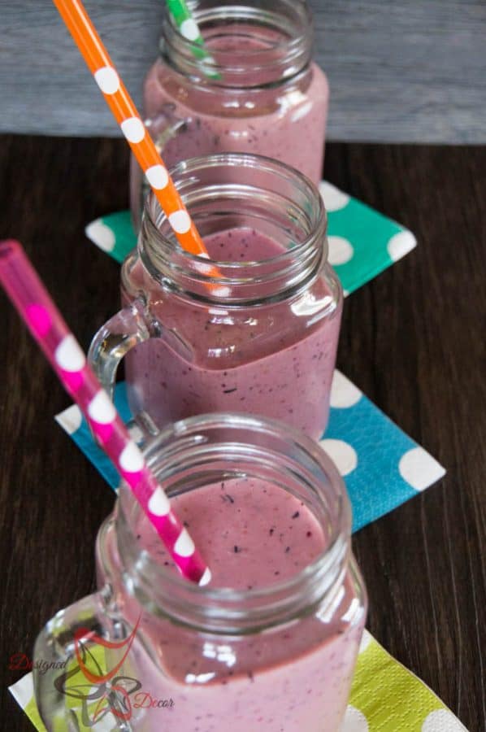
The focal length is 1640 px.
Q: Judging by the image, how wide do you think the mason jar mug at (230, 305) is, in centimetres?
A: Something like 8.3 centimetres.
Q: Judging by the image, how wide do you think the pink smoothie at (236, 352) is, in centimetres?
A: Something like 7.6 centimetres.
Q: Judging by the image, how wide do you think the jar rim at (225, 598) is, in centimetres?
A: Something like 7.1 centimetres.
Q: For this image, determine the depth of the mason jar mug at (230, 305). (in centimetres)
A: Roughly 58.9 centimetres.
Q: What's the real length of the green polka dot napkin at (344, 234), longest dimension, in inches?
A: My estimate is 6.1 inches.
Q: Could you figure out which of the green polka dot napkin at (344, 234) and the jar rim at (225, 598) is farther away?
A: I'd go with the green polka dot napkin.
